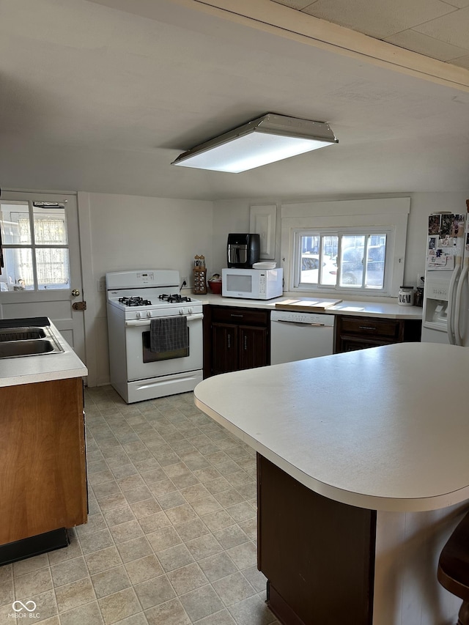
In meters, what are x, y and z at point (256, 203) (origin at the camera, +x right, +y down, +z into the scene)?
(0.23, -1.17, 4.57)

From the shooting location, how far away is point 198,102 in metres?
2.06

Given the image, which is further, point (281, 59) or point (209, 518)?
point (209, 518)

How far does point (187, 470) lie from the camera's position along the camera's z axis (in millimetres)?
2754

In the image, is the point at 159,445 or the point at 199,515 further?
the point at 159,445

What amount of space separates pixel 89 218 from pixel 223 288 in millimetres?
1462

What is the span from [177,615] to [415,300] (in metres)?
3.09

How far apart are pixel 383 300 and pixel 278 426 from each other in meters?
3.10

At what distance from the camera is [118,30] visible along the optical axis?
1.34m

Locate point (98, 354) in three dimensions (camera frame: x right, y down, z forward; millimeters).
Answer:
(-1365, 427, 4293)

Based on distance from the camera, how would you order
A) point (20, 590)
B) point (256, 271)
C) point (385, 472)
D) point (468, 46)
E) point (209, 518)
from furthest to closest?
1. point (256, 271)
2. point (209, 518)
3. point (20, 590)
4. point (468, 46)
5. point (385, 472)

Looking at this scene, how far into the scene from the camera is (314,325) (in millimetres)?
3760

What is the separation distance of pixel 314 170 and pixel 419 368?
2253mm

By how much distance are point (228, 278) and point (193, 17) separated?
10.6 feet

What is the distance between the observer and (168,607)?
1707mm

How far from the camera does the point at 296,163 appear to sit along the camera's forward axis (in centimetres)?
351

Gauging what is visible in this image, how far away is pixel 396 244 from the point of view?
3.91 meters

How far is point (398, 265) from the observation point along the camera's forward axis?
392 cm

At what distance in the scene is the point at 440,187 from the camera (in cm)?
353

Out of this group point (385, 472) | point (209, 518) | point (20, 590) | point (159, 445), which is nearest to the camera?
point (385, 472)

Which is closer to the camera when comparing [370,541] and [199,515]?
[370,541]

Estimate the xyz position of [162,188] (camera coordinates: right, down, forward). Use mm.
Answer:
(-714, -1225, 4227)

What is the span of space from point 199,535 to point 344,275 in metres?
2.93
